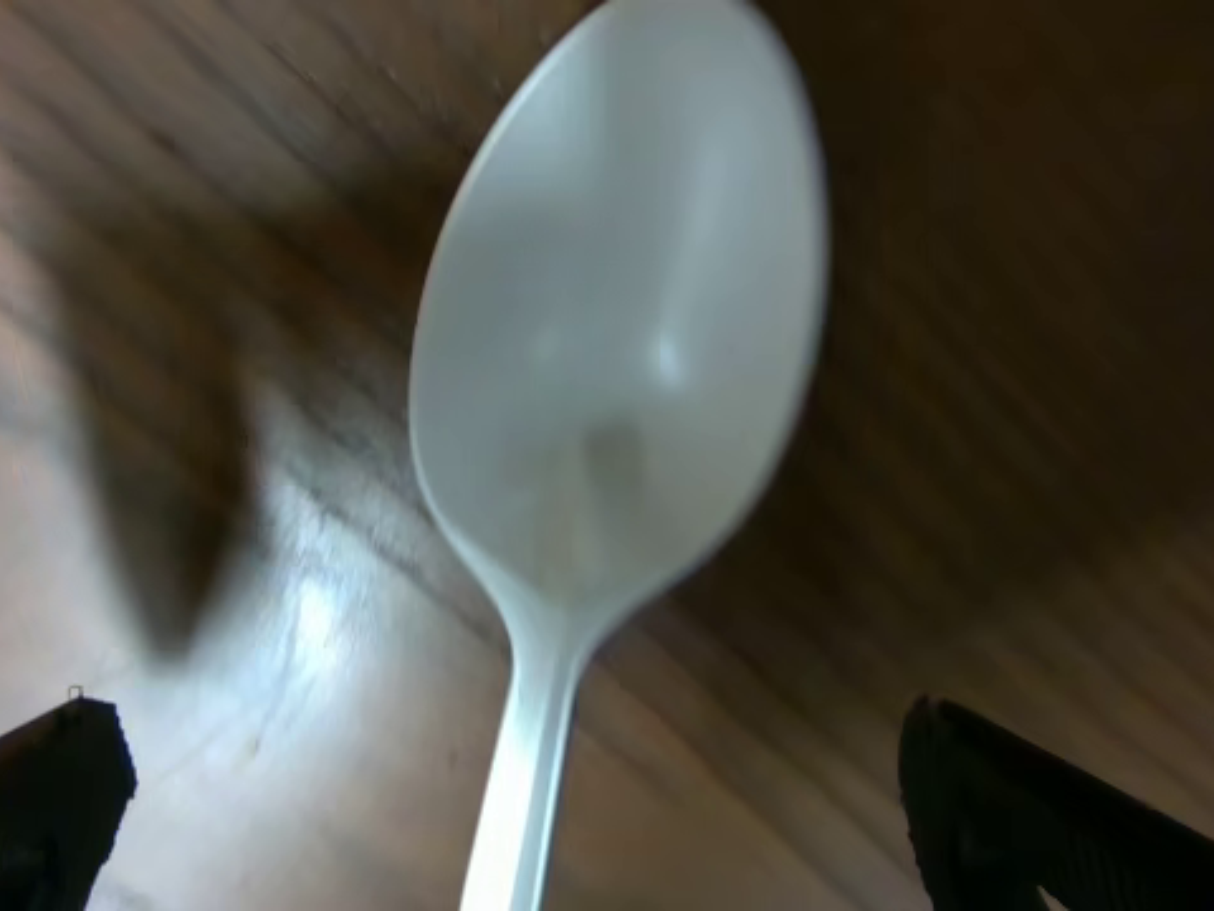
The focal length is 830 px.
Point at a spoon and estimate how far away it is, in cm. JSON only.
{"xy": [625, 302], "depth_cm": 8.5}
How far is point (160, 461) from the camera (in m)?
0.096
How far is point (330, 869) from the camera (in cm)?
12.4
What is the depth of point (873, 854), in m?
0.124
